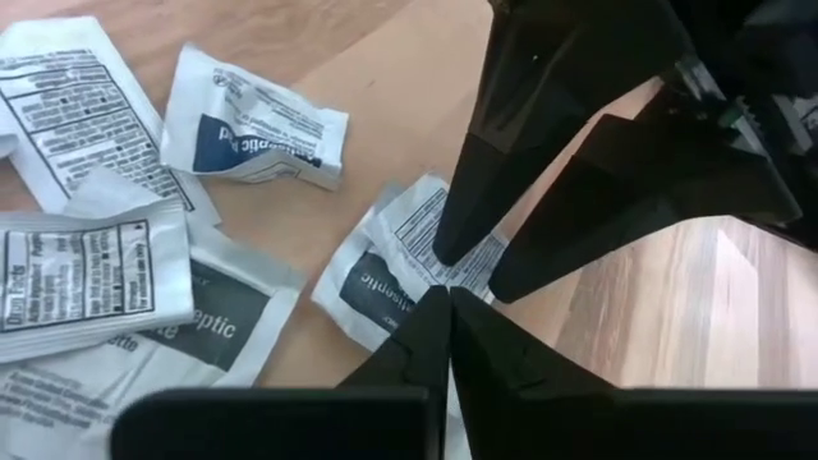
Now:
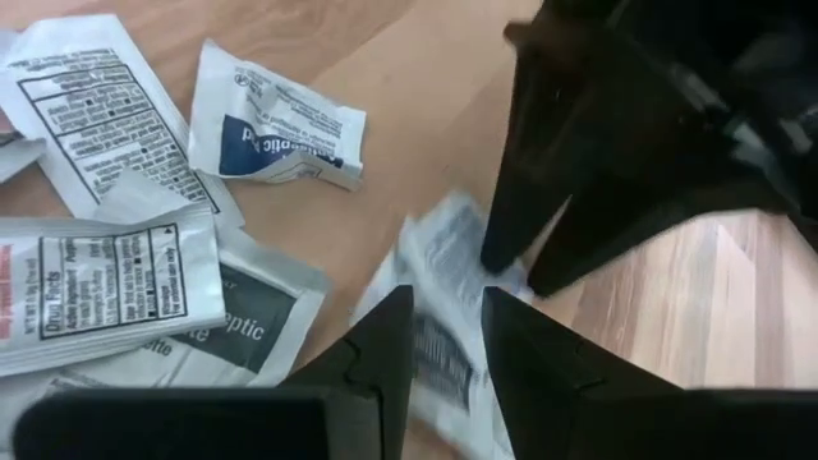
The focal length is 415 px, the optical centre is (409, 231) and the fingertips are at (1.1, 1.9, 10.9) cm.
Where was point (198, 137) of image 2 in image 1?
[172, 135]
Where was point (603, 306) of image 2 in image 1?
[596, 307]
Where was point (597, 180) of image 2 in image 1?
[580, 177]
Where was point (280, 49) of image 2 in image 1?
[262, 52]
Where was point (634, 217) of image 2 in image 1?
[615, 212]
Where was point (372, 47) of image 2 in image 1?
[356, 52]
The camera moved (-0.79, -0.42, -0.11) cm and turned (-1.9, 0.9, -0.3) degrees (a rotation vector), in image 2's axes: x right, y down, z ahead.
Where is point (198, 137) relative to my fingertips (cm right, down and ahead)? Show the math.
Match in image 1: (172, 135)
Lens distortion: small
Without the rotation = (172, 135) rotated by (1.9, -0.9, 0.3) degrees = (162, 118)
Disparity in x = 162 - 198 = -36 px
Pixels from centre = 162 - 409 = -247 px
Depth = (focal length · move right - pixels from centre · move ahead) / disparity = (415 · (-0.79) - (-247) · (-0.11)) / (-36) = (-327.85 - 27.17) / (-36) = -355.02 / (-36) = 9.9 cm
Right of the camera = (x - centre x) · depth / focal length = (198 - 409) · 9.9 / 415 = -5.0 cm
Down from the camera = (y - centre y) · depth / focal length = (137 - 231) · 9.9 / 415 = -2.2 cm
Offset = (right, down, depth) - fingertips = (-5.0, -2.2, 9.9) - (1.1, 1.9, 10.9) = (-6.1, -4.1, -1.0) cm
Is that point where the fingertips would close? no
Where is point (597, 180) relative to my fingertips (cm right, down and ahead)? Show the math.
Match in image 1: (580, 177)
Lens distortion: small
Without the rotation = (580, 177) rotated by (1.9, -0.9, 0.3) degrees = (574, 164)
Disparity in x = 574 - 597 = -23 px
Pixels from centre = 574 - 409 = 165 px
Depth = (focal length · move right - pixels from centre · move ahead) / disparity = (415 · (-0.79) - 165 · (-0.11)) / (-23) = (-327.85 - (-18.15)) / (-23) = -309.7 / (-23) = 13.5 cm
Right of the camera = (x - centre x) · depth / focal length = (597 - 409) · 13.5 / 415 = 6.1 cm
Down from the camera = (y - centre y) · depth / focal length = (180 - 231) · 13.5 / 415 = -1.7 cm
Offset = (right, down, depth) - fingertips = (6.1, -1.7, 13.5) - (1.1, 1.9, 10.9) = (5.0, -3.6, 2.6) cm
Is that point where the fingertips would close? no
